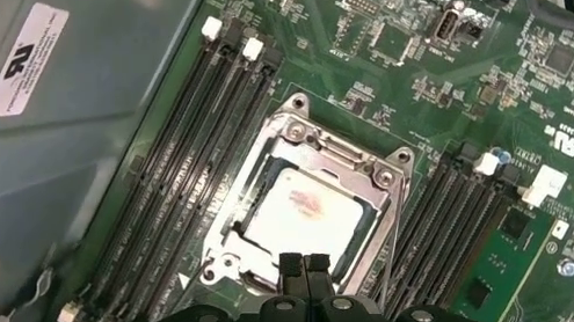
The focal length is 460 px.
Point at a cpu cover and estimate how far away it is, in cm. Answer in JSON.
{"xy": [343, 148], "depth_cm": 21.2}
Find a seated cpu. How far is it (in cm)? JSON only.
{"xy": [304, 213], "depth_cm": 21.1}
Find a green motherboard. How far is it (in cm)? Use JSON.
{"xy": [394, 45], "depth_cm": 21.7}
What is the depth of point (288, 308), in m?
0.112
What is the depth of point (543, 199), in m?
0.215
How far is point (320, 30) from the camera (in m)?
0.218
